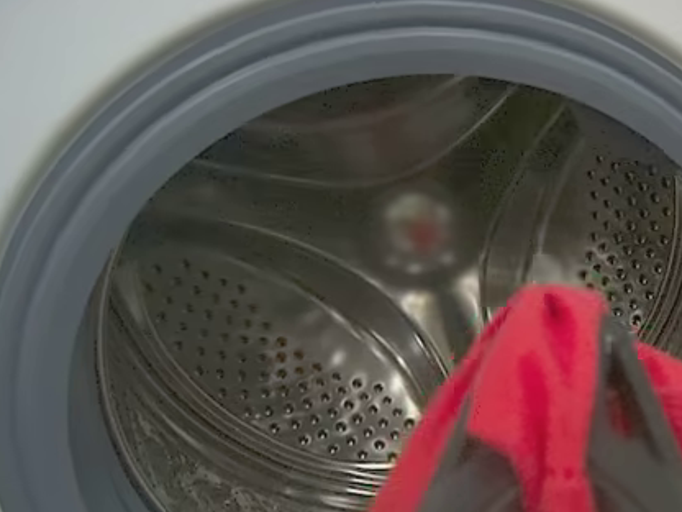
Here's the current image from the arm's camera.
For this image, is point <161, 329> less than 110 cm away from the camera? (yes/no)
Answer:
Yes.
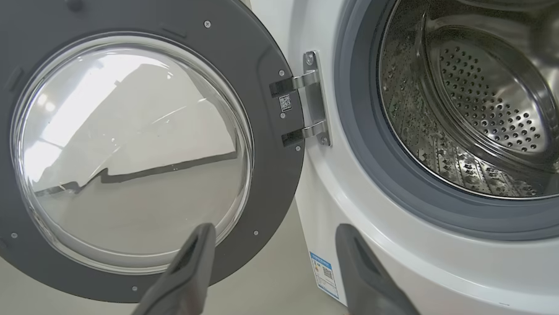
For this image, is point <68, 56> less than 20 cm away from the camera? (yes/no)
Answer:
No.
